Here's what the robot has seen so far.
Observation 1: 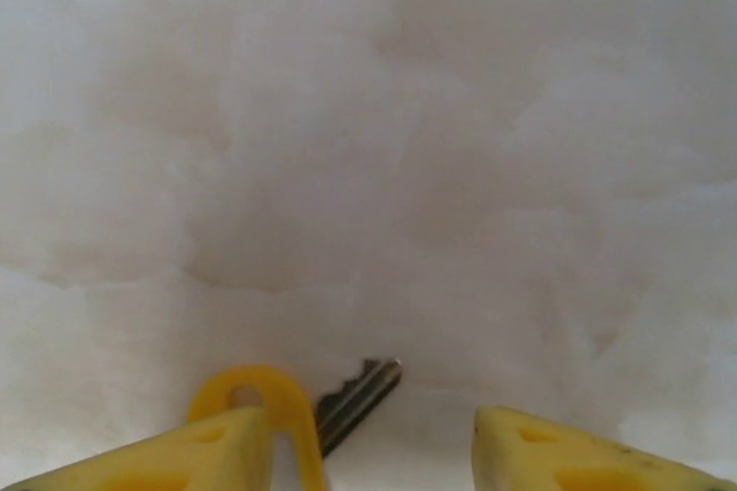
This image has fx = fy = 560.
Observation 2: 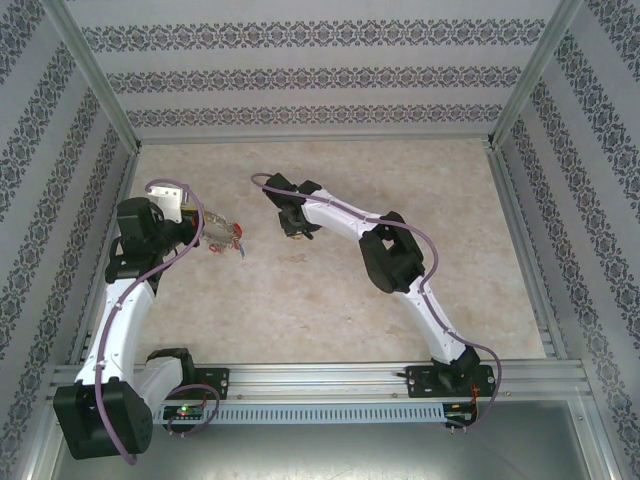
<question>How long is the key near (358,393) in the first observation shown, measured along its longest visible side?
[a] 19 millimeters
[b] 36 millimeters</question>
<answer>[a] 19 millimeters</answer>
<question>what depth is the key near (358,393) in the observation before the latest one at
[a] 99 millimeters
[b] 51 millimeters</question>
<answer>[a] 99 millimeters</answer>
